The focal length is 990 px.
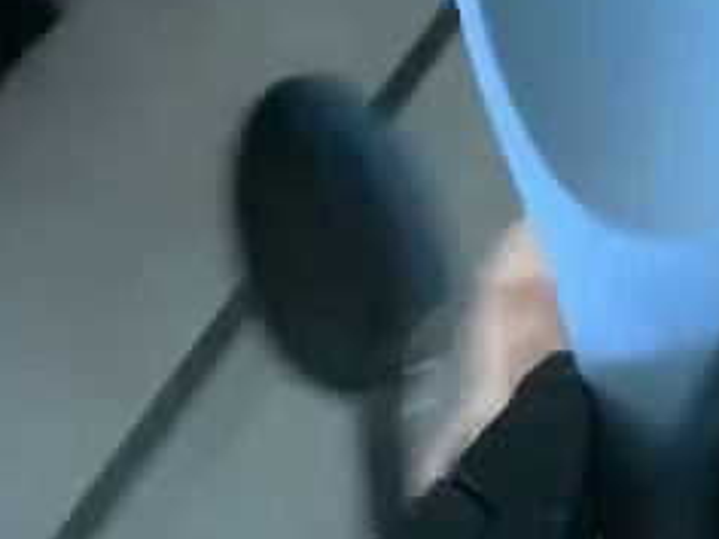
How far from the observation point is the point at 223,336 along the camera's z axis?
1.79 metres

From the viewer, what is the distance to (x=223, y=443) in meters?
1.68

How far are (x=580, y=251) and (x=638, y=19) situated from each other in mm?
21

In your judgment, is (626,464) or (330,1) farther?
(330,1)

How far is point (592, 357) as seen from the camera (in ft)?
0.29

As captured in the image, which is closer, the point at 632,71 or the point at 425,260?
the point at 632,71

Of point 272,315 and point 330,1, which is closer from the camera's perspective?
point 272,315

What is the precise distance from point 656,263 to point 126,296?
1972 mm

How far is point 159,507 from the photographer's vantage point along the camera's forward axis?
169.7 cm

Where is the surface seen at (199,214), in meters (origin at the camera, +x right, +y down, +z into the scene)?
(-0.294, -0.108, 1.993)

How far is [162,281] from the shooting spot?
1963 mm

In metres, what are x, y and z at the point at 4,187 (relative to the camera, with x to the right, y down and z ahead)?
(-0.777, -0.190, 2.419)

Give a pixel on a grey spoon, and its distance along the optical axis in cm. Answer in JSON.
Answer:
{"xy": [717, 4], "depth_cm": 8.0}

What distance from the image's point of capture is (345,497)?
4.875 ft

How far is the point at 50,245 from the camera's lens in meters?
2.22

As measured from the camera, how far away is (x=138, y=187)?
2.15 metres

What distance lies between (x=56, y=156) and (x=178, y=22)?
402 millimetres
